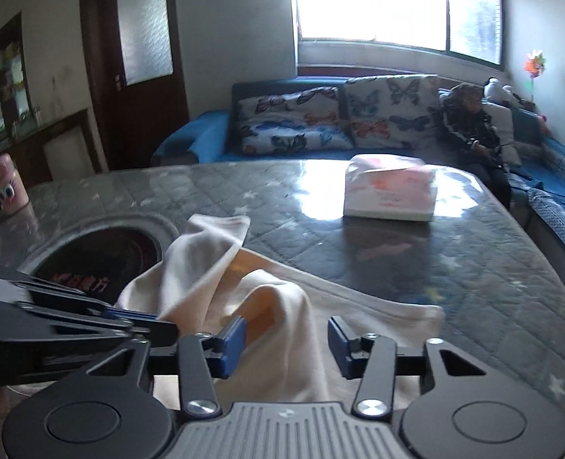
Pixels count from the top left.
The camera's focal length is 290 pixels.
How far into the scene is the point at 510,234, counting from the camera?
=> 1.0 feet
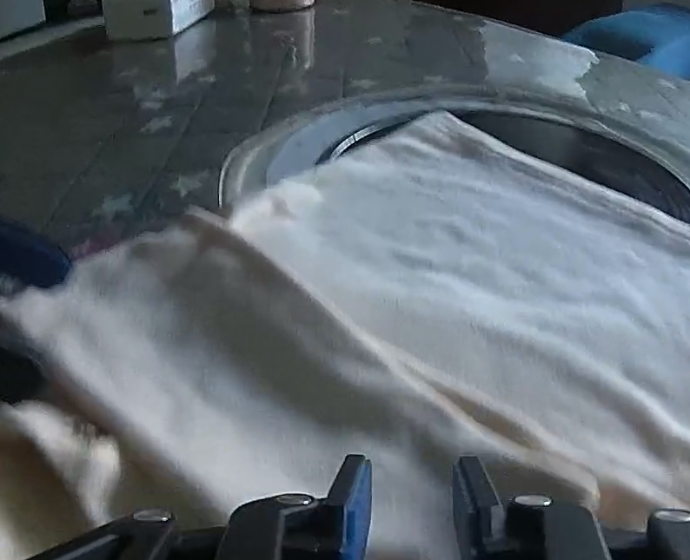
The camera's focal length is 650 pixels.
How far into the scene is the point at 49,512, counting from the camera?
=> 0.5 feet
